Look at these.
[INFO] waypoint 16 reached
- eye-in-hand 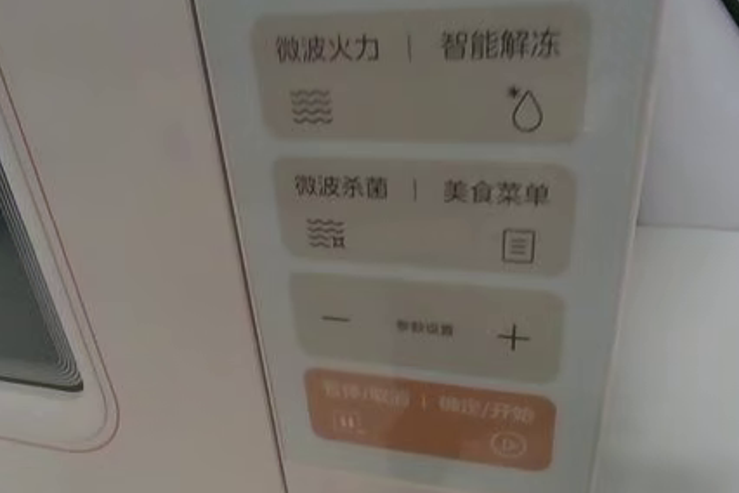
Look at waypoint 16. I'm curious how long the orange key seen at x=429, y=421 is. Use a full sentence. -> Judging from the image, the orange key seen at x=429, y=421 is about 58 millimetres long.
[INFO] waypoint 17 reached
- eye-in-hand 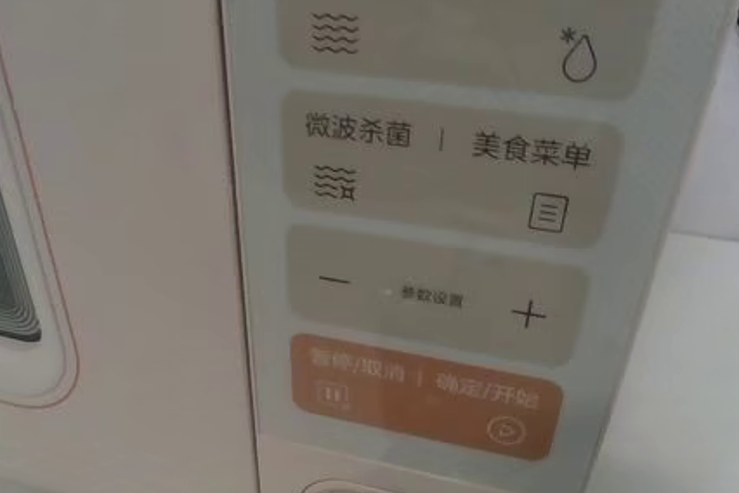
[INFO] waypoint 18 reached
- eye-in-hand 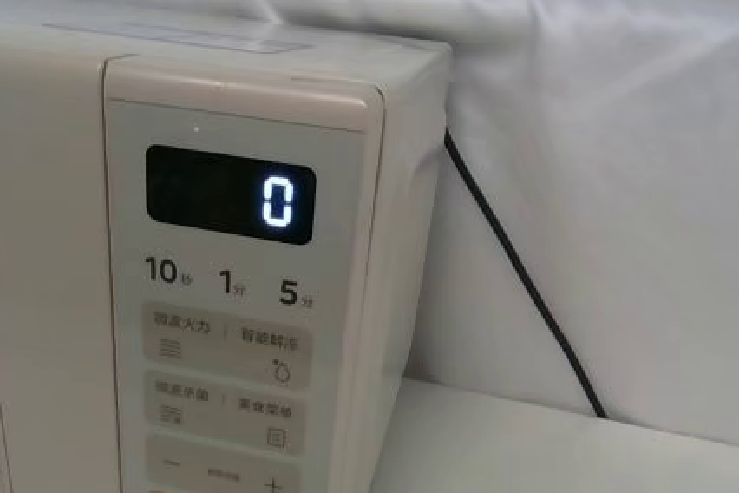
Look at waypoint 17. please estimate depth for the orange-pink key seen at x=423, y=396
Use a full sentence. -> The distance from the camera to the orange-pink key seen at x=423, y=396 comes out to 148 millimetres.
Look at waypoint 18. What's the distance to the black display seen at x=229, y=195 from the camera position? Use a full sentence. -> The black display seen at x=229, y=195 sits 203 millimetres from the camera.
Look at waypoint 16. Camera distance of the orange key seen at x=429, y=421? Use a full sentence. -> The orange key seen at x=429, y=421 appears at a camera distance of 161 millimetres.
